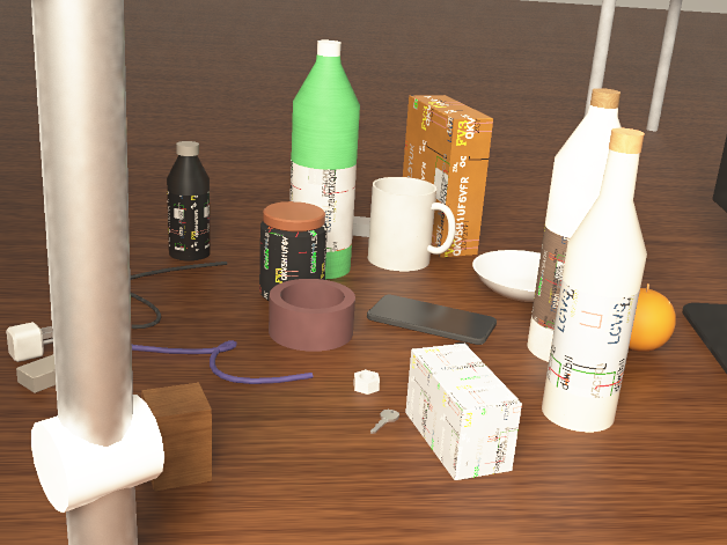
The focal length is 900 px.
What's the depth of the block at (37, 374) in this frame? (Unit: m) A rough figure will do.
0.91
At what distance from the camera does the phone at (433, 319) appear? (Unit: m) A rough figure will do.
1.11
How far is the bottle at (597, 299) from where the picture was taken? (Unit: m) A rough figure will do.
0.85
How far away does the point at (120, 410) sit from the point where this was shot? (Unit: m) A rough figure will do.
0.56
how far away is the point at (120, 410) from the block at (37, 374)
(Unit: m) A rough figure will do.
0.40
